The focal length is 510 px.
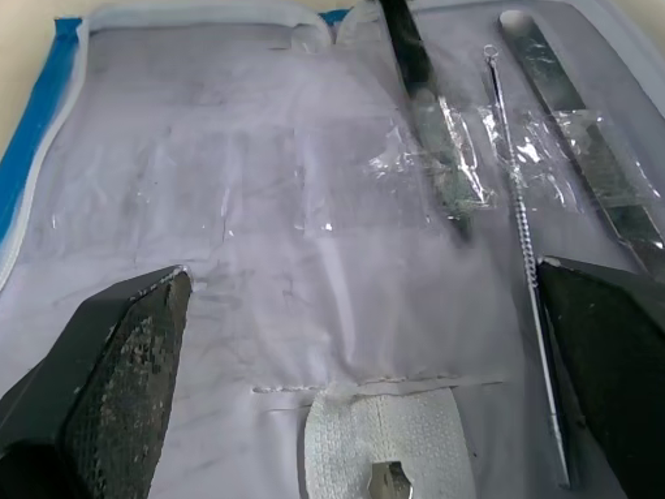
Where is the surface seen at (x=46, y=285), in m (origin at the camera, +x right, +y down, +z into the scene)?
(-0.061, 0.008, 0.107)

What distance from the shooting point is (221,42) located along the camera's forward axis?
0.160 meters

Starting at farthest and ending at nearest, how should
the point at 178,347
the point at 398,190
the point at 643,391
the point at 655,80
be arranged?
the point at 655,80
the point at 398,190
the point at 178,347
the point at 643,391

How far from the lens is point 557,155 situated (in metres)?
0.127

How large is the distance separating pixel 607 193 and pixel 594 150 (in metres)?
0.014

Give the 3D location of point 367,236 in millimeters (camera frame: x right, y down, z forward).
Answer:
(8, -3, 113)

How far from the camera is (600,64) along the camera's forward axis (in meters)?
0.150

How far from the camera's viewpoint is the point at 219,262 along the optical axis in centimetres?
11.0

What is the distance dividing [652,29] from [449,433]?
0.509 ft

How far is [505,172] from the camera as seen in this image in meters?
0.123

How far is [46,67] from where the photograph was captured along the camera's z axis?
157 millimetres

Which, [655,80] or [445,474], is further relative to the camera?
[655,80]

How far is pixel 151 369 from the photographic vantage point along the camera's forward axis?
8.0cm

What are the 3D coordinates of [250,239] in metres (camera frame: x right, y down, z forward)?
(-0.018, -0.002, 0.114)

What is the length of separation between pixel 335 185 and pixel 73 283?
6.1 cm

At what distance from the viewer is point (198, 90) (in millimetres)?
146

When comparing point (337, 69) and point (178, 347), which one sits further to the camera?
point (337, 69)

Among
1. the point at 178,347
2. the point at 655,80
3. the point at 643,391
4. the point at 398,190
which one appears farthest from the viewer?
the point at 655,80

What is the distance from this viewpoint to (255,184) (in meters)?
0.123

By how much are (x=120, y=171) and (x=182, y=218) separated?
0.025 metres

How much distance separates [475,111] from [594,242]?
0.155ft

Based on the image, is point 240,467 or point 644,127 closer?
point 240,467

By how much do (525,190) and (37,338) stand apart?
0.109 metres
